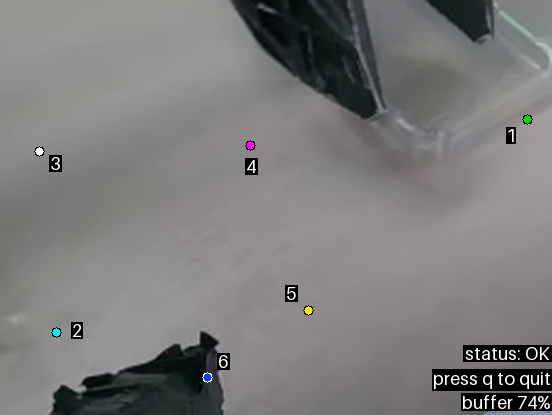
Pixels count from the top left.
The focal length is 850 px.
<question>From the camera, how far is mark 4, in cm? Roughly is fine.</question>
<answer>25</answer>
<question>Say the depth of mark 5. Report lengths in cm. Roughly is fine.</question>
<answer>21</answer>
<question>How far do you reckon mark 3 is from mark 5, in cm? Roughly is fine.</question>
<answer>9</answer>
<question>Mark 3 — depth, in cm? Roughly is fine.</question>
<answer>25</answer>
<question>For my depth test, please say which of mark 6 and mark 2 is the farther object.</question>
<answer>mark 2</answer>
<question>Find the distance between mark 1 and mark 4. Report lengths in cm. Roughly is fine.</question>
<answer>8</answer>
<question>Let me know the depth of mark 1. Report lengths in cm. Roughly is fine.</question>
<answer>25</answer>
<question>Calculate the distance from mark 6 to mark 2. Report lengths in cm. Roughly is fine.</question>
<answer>13</answer>
